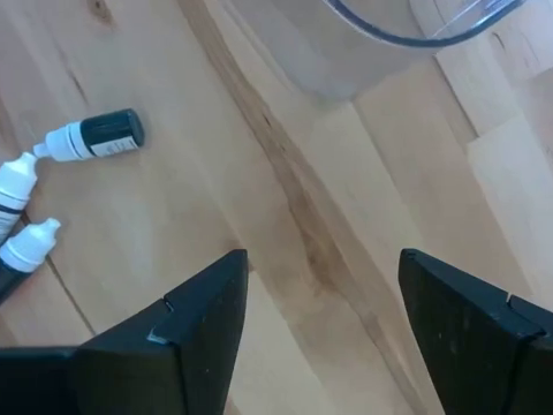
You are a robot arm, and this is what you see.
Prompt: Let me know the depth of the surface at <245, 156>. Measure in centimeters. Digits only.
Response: 20

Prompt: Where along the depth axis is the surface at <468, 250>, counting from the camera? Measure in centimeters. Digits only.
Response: 21

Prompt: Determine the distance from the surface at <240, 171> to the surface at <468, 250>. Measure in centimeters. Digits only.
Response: 14

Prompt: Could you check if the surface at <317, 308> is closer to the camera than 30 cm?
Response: yes

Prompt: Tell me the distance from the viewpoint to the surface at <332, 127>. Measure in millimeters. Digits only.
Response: 202

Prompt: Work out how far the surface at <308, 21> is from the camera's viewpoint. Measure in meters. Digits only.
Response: 0.20

